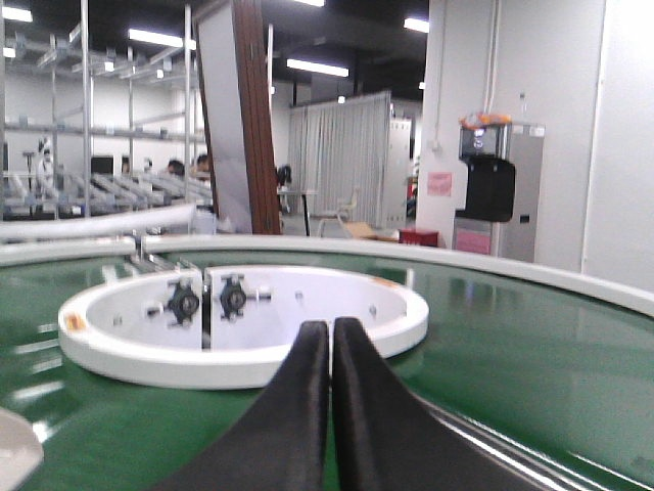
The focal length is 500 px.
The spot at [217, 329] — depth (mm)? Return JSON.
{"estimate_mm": 1137}

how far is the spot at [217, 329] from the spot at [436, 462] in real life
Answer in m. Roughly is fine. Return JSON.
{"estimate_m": 1.12}

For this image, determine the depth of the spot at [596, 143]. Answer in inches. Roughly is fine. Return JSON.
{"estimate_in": 127}

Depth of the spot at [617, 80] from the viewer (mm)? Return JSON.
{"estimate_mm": 3113}

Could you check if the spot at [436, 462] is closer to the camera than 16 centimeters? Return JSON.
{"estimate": true}

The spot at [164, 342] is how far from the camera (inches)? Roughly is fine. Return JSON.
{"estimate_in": 41}

